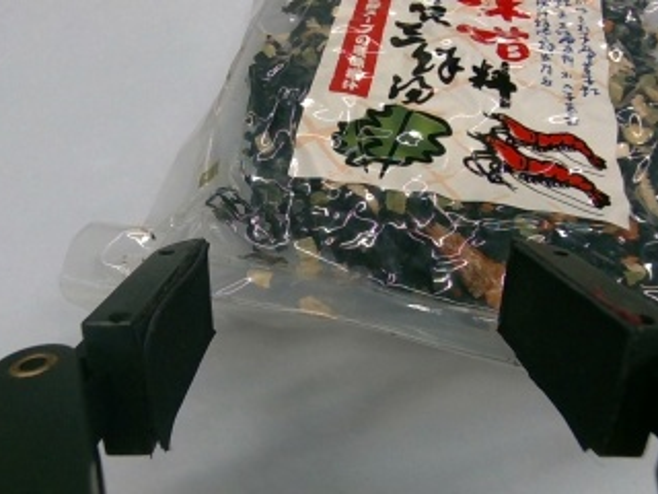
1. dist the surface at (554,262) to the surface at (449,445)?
6.8 cm
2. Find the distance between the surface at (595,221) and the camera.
12.1 cm
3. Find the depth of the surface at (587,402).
7.6 cm
